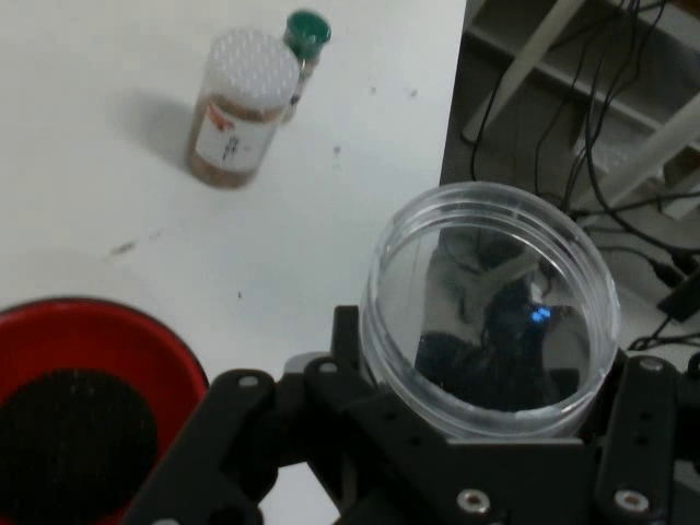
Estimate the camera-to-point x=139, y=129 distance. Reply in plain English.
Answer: Roughly 0.540 meters from the viewpoint.
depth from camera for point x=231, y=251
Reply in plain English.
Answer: It's about 0.516 meters away.
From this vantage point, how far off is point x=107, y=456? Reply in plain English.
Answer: Point x=107, y=456 sits about 0.399 meters away.
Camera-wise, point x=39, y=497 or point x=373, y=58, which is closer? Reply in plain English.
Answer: Point x=39, y=497 is closest.
